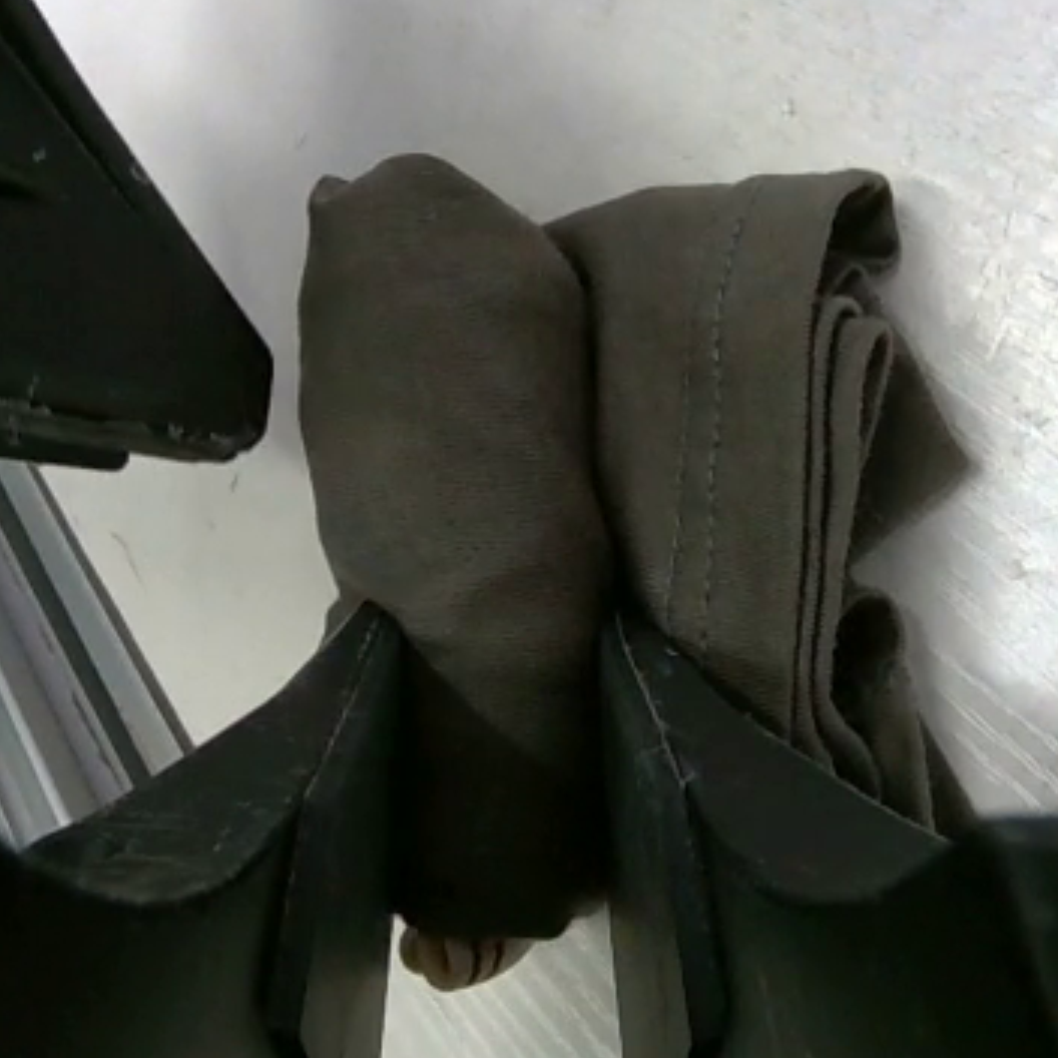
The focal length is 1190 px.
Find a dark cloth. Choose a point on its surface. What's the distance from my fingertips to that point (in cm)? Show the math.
Where the fingertips would meet: pixel (484, 614), depth ~ 14.9 cm
Dark cloth: pixel (656, 401), depth ~ 13.6 cm
Ahead = object depth - fingertip depth = 13.6 - 14.9 = -1.3 cm
Right of the fingertips ~ 2.0 cm
Down from the fingertips ~ -2.6 cm
Straight-line distance = sqrt(ahead**2 + right**2 + down**2) = sqrt((-1.3)**2 + 2.0**2 + (-2.6)**2) = 3.5 cm
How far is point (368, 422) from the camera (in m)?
0.137
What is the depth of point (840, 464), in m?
0.128
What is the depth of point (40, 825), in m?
0.249
